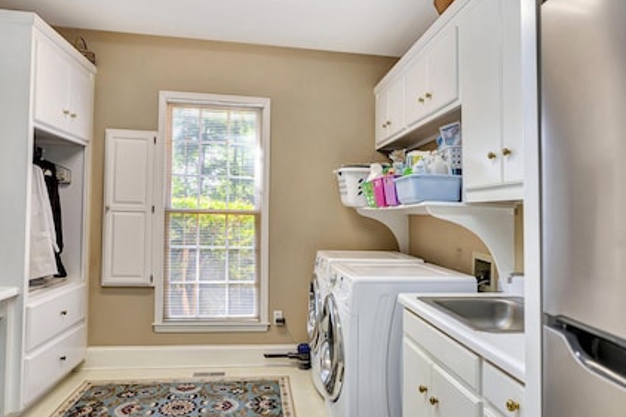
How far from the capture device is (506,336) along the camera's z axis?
4.31ft

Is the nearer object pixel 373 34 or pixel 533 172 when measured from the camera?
pixel 533 172

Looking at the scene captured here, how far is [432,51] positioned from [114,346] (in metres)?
3.18

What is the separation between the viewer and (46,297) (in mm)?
2777

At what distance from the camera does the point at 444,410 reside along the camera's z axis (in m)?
1.49

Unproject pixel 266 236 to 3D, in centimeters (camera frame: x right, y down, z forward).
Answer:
(-38, 23, 358)

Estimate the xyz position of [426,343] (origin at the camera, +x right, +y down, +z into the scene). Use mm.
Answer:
(447, 527, 1652)

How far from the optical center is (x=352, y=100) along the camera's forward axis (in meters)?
3.72

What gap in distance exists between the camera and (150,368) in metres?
3.43

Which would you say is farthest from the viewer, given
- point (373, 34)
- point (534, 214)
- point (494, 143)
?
point (373, 34)

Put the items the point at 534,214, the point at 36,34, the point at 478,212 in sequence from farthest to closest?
1. the point at 36,34
2. the point at 478,212
3. the point at 534,214

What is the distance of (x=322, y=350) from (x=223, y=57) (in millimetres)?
2487

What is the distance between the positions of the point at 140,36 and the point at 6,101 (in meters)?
1.31

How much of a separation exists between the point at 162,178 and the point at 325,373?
79.8 inches

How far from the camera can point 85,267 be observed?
333 centimetres

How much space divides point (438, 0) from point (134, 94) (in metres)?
2.45

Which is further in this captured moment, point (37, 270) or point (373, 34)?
point (373, 34)

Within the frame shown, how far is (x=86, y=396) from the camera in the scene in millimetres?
2916

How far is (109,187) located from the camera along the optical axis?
135 inches

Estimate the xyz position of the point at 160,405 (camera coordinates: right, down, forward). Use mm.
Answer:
(-970, 1265, 2789)

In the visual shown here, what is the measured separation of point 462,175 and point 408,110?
86 centimetres

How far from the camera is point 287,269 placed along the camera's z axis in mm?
3610

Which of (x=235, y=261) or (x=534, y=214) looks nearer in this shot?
(x=534, y=214)
